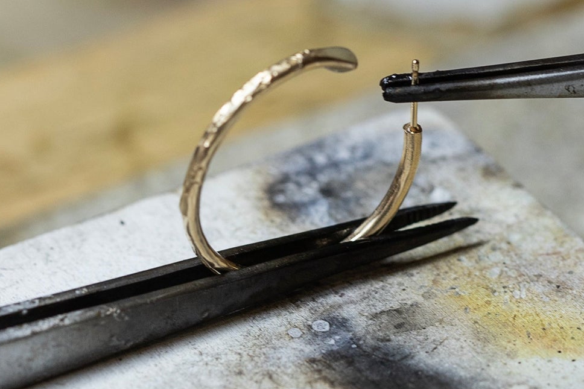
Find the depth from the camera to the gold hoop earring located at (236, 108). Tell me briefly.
Around 14.7 centimeters.

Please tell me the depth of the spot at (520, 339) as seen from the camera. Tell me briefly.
Roughly 15.4 centimeters.

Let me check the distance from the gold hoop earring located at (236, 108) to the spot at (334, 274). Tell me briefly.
They're about 2.3 centimeters apart.

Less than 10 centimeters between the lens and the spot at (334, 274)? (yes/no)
no

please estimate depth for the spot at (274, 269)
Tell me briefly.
15.3 centimeters or so.

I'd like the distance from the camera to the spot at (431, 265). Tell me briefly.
About 16.3 centimeters from the camera.

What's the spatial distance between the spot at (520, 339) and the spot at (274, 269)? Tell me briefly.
Roughly 2.5 centimeters.

